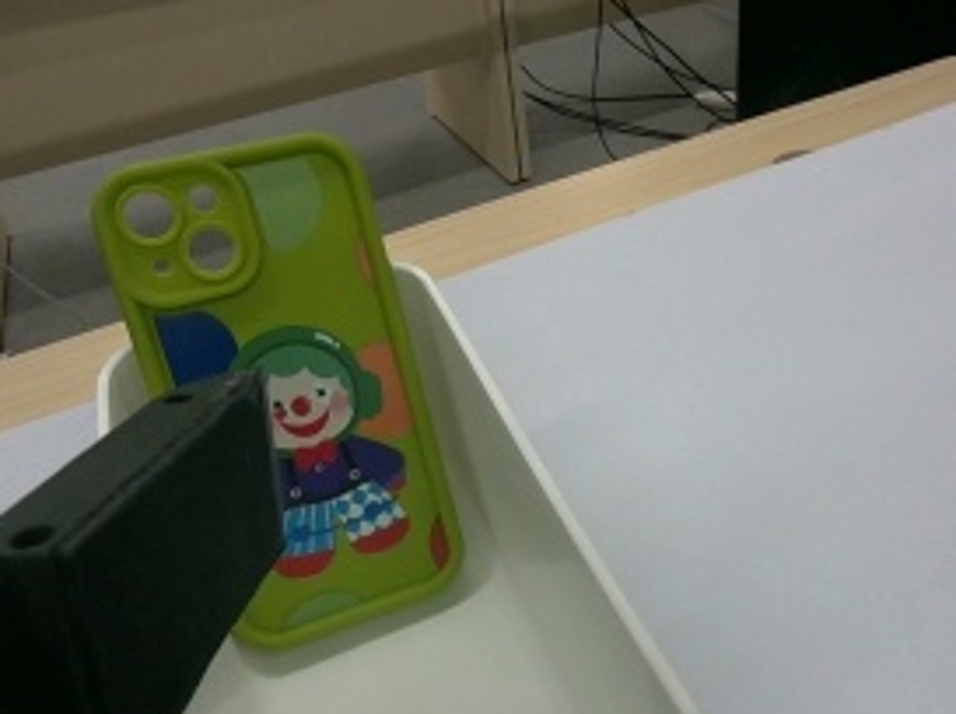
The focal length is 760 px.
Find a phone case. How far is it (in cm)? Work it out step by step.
Location: (236, 229)
Edge pixels: (213, 151), (360, 619)
Span in pixels = √((360 - 213)² + (619 - 151)²) = 491 px
Physical span ≈ 14.8 cm
Depth = focal length × physical span / span in pixels = 760 × 14.8 / 491 = 22.9 cm
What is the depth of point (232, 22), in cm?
141.8
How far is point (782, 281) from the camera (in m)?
0.38
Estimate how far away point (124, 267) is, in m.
0.21
